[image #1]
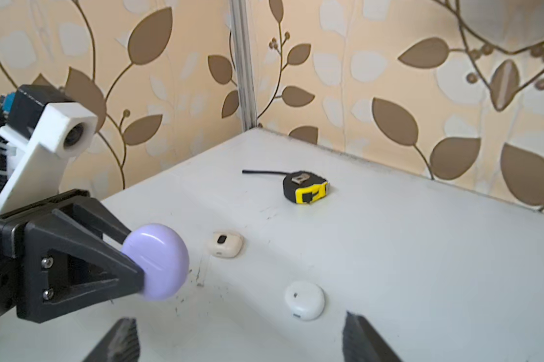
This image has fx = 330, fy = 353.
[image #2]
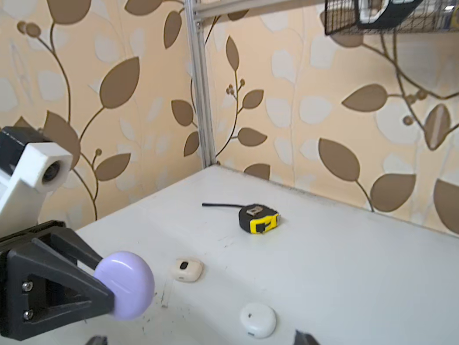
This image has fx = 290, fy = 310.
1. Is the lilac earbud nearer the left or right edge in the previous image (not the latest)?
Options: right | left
left
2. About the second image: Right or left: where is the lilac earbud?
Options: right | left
left
